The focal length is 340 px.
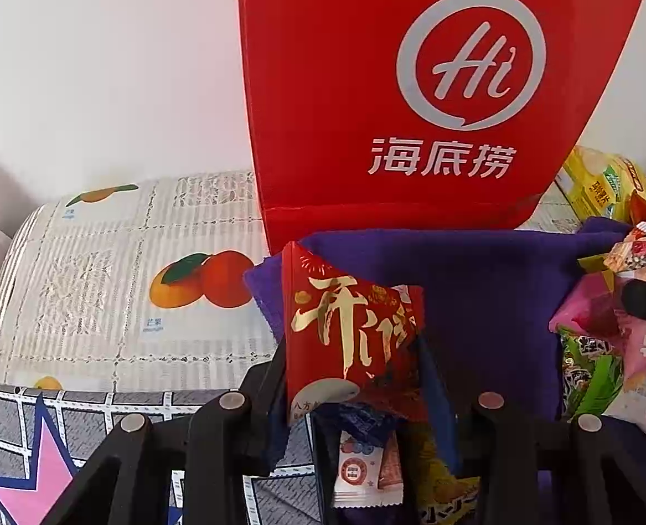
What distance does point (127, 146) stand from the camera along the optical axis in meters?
0.27

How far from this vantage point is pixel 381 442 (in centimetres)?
13.8

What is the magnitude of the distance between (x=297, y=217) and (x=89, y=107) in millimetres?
220

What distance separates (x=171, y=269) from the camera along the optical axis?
243 mm

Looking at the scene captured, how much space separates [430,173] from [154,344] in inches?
8.31

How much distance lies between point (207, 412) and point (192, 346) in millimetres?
146

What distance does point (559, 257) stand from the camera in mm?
228

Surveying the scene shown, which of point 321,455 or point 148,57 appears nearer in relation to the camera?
point 321,455

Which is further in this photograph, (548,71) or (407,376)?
(548,71)

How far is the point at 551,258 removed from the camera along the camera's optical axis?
229 mm

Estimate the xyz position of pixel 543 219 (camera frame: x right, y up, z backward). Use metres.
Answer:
(0.224, 0.043, -0.293)

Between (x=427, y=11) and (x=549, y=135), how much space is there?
124 mm

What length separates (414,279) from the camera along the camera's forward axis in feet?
0.73

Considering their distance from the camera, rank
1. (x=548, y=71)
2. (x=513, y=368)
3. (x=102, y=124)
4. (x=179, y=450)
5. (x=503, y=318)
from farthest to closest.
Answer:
(x=102, y=124)
(x=503, y=318)
(x=513, y=368)
(x=548, y=71)
(x=179, y=450)

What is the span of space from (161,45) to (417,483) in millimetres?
332

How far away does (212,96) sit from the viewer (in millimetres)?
249

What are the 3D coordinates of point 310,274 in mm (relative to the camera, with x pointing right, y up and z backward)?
(-4, -3, -98)

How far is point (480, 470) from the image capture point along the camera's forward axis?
2.36 inches

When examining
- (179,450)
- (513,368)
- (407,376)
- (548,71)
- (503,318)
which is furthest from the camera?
(503,318)

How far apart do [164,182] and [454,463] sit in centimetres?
32.0

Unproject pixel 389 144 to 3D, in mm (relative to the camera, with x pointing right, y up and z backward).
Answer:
(36, 66, -178)

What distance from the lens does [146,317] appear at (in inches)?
8.55

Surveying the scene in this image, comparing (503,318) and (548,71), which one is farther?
(503,318)
